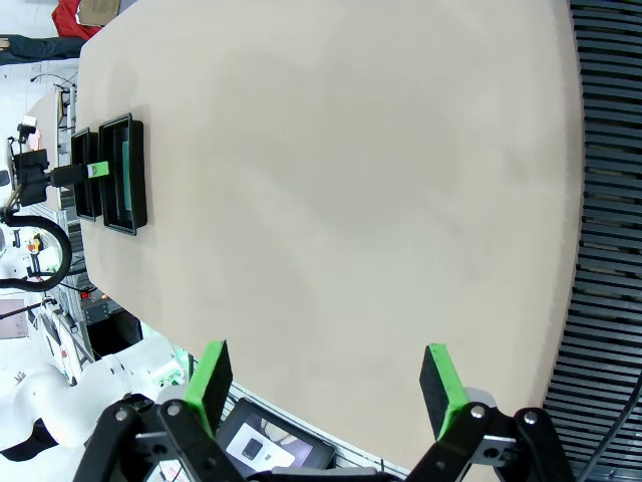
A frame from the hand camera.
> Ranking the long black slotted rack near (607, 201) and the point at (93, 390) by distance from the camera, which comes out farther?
the point at (93, 390)
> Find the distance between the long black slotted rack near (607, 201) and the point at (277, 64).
313 millimeters
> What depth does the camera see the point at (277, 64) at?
326 millimeters
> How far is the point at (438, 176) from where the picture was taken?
263 millimeters
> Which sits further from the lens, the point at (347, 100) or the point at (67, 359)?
the point at (67, 359)
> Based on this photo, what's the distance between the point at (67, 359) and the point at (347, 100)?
2213 millimeters
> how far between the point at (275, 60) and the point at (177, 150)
200 millimeters
